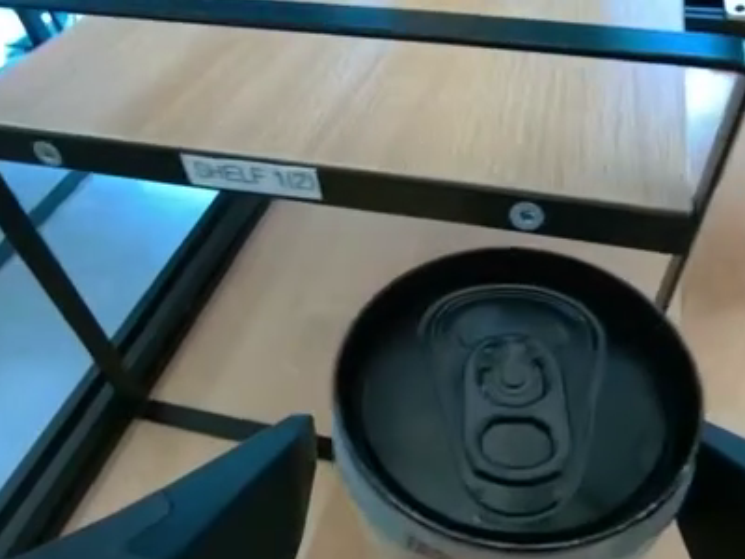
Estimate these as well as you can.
### To bring the black metal bar seen at (712, 51) to the can seen at (518, 390), is the motion to the right or to the left in the image?
left

### If the goal is to close the gap to the can seen at (518, 390), should the gripper travel up or down in the image?
up

### Would a 0.04 meters forward shift leave the gripper's fingertips beyond the black metal bar seen at (712, 51)?
Yes.

### Which way in the image, up or down, should the robot move the black metal bar seen at (712, 51) to put it at the can seen at (518, 390)?
down

